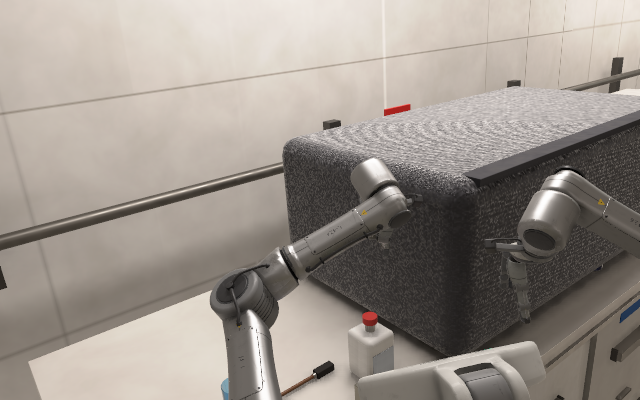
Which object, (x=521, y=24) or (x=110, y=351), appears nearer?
(x=110, y=351)

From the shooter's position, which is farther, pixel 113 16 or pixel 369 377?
pixel 113 16

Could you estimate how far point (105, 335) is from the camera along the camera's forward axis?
1569 millimetres

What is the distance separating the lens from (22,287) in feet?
7.035

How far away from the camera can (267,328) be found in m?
0.891

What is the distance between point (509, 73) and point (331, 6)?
69.15 inches

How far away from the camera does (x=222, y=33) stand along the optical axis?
2410 millimetres

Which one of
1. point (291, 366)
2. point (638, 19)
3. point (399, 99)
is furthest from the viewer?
point (638, 19)

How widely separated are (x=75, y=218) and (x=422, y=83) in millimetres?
2241

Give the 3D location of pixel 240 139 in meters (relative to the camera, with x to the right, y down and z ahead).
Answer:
(-0.403, -0.307, 2.602)

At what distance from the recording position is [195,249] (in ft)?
8.516

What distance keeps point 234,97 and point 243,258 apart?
86.3 cm

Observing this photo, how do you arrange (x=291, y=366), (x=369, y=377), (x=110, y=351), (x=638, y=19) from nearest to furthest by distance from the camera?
(x=369, y=377) → (x=291, y=366) → (x=110, y=351) → (x=638, y=19)

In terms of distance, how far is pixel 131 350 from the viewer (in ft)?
4.883

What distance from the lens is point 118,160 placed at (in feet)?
7.411

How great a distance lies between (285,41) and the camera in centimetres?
262.4

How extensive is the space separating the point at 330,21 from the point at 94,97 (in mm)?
1291

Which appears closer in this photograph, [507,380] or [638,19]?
[507,380]

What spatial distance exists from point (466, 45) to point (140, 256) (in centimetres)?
249.6

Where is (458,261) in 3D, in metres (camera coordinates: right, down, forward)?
(0.330, 0.147, 1.222)

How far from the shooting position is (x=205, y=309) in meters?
1.672

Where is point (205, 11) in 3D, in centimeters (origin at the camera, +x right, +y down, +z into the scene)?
(-52.1, -85.8, 233.6)

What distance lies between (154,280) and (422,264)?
1.621 m
